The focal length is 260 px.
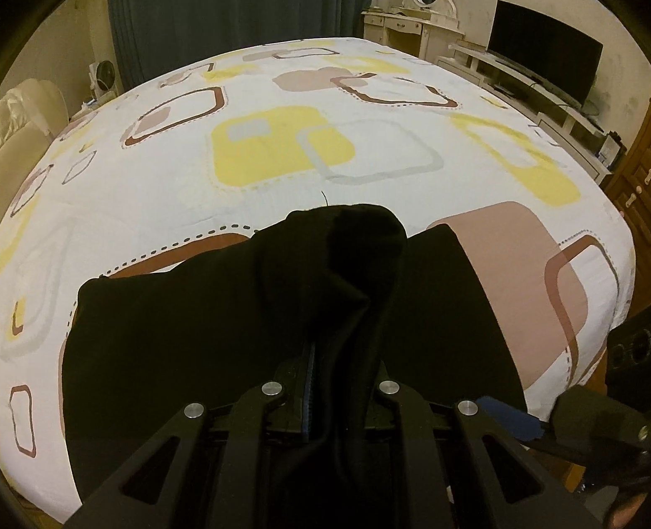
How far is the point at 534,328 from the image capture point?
16.7cm

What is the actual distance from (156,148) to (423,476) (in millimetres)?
502

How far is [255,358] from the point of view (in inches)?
5.07

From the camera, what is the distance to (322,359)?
99mm

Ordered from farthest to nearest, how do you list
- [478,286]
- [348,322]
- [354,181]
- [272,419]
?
[354,181]
[478,286]
[348,322]
[272,419]

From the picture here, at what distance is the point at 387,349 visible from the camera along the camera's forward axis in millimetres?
136

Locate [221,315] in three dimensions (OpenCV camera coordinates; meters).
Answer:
(-0.061, 0.030, 0.139)

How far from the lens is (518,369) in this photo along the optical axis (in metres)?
0.150

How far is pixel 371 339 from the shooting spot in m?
0.101

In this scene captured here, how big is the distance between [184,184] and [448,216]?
0.996 ft

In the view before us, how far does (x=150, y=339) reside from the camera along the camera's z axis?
0.441 feet

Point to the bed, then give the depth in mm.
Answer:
(285, 163), 282 mm

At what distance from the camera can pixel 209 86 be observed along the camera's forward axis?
52.7 centimetres

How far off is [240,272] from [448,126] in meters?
0.409

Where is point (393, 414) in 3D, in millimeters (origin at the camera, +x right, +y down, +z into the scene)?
(21, 47, 69)

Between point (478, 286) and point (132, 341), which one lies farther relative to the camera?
point (478, 286)

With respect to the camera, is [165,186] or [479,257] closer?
[479,257]

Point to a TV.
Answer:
[544, 45]

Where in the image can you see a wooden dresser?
(640, 184)

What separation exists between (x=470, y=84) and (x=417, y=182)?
70.7cm
